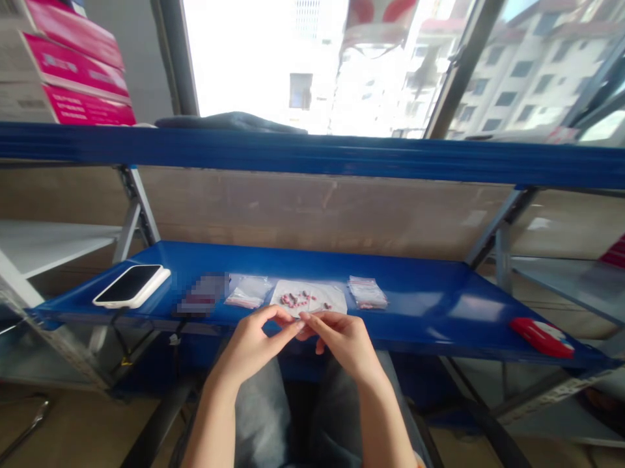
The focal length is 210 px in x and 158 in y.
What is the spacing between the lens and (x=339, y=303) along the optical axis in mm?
484

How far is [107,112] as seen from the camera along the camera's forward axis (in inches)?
10.09

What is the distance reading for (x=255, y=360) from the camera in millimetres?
227

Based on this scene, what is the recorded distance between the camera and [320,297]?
495 millimetres

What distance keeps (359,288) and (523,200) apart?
0.59m

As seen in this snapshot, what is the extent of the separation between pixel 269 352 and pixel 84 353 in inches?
25.79

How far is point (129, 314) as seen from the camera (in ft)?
1.25

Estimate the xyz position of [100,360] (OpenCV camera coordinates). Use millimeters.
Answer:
(-613, 489, 534)

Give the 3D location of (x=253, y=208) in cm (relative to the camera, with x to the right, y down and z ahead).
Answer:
(-36.5, -20.1, 124.0)

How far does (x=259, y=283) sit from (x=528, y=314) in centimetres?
68.3

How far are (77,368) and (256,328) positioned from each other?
27.91 inches

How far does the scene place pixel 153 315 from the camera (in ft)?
1.42

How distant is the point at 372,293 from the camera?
52.2cm

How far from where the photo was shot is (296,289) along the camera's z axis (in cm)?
51.6

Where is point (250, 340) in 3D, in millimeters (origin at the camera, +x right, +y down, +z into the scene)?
(-74, 168, 236)

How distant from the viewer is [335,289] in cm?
53.3
